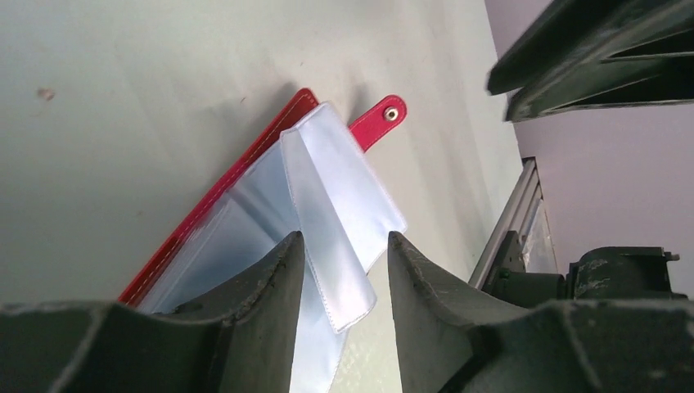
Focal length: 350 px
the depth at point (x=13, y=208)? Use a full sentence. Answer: Judging by eye, point (x=13, y=208) is 102 mm from the camera.
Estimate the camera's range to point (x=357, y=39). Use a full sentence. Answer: Point (x=357, y=39) is at a depth of 242 mm.
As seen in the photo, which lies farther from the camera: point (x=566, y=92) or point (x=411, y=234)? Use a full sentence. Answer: Seen from the camera, of point (x=566, y=92) and point (x=411, y=234) the further one is point (x=411, y=234).
